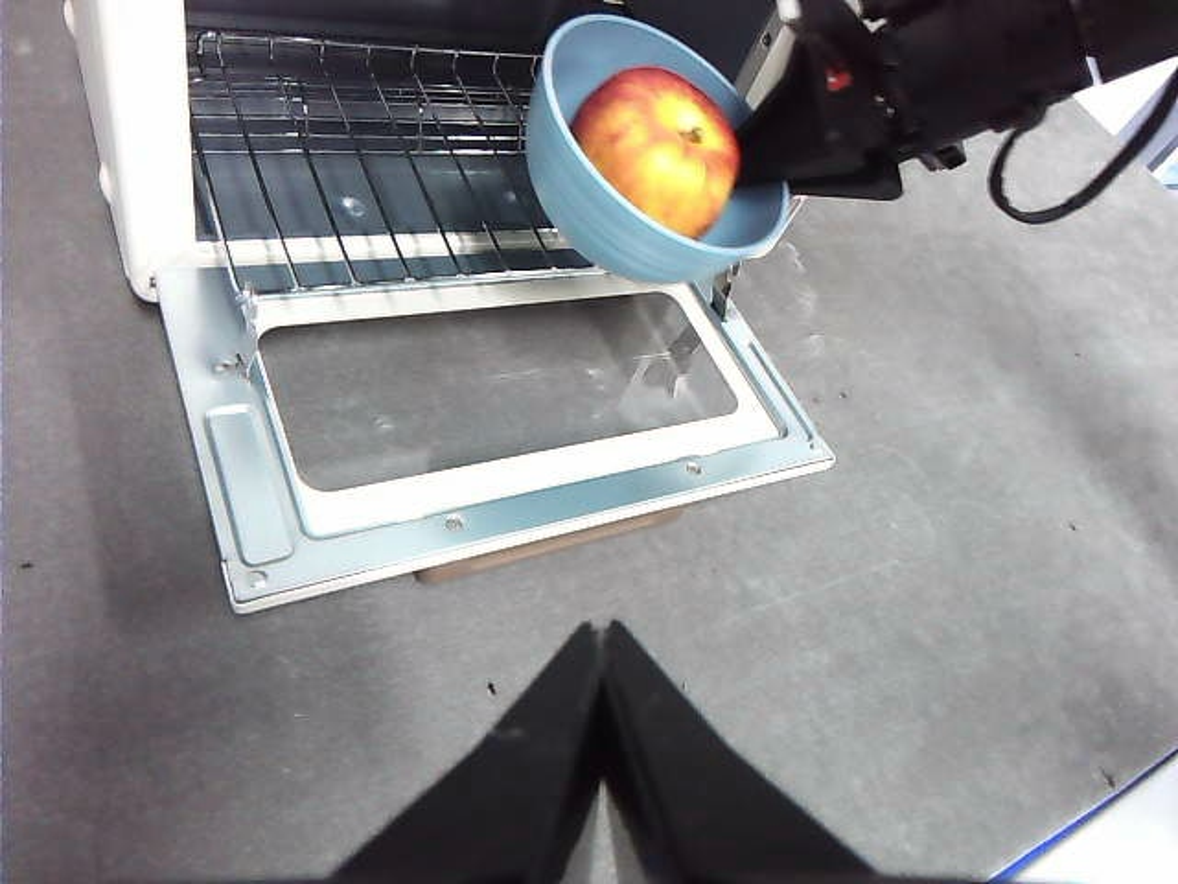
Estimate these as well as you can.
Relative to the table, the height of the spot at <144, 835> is 0 centimetres.
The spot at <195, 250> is 5 centimetres above the table.
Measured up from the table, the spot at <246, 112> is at 2 centimetres.
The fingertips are 23 centimetres off the table.
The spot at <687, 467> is 4 centimetres above the table.
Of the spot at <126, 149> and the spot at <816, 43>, the spot at <126, 149> is lower.
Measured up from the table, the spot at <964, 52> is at 23 centimetres.
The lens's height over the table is 34 centimetres.
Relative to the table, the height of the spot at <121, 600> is 0 centimetres.
